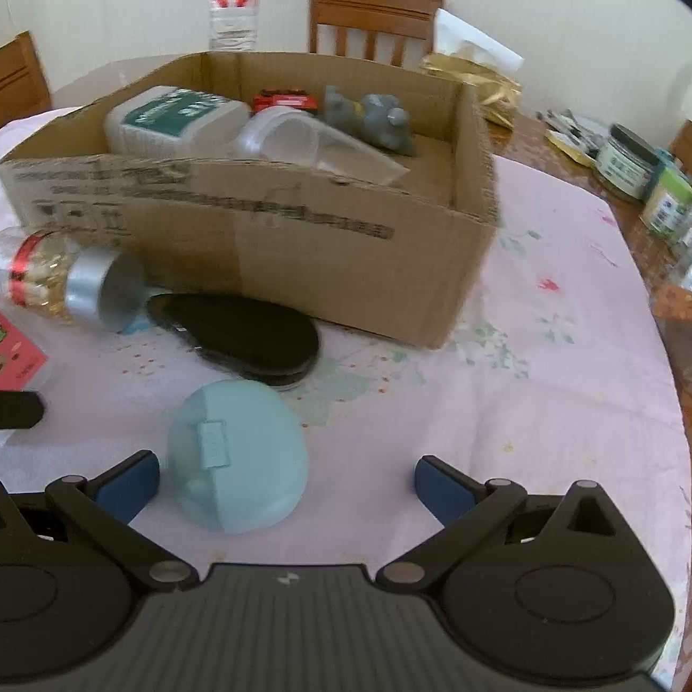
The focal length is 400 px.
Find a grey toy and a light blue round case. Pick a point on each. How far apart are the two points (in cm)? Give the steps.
Grey toy: pixel (376, 118), depth: about 24.0 cm
Light blue round case: pixel (237, 450), depth: about 13.2 cm
Offset in the image plane: about 22.1 cm
Depth offset = 24.0 - 13.2 = 10.8 cm
Distance = sqrt(offset in the image plane^2 + depth offset^2) = sqrt(22.1^2 + 10.8^2) = 24.6 cm
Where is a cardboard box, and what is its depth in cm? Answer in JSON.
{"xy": [373, 258], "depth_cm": 14.1}
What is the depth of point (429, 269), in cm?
13.6
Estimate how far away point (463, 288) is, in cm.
13.8
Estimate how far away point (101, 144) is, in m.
0.227
